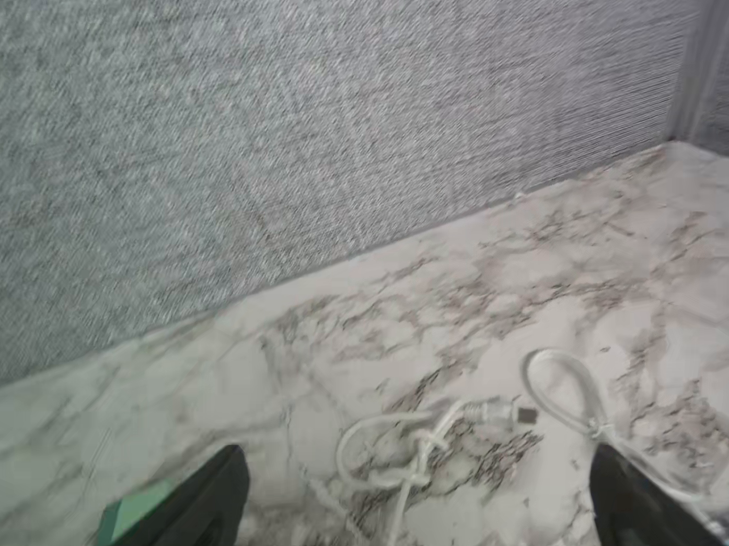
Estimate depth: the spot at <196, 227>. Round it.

47 cm

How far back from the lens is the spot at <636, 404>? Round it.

26 cm

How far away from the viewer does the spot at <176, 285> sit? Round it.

49 cm

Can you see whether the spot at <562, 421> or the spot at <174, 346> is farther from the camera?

The spot at <174, 346>

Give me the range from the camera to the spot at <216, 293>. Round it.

48 cm

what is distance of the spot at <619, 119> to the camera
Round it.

55 cm

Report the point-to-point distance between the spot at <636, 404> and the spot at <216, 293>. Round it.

47 cm

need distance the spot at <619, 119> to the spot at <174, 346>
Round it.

74 cm

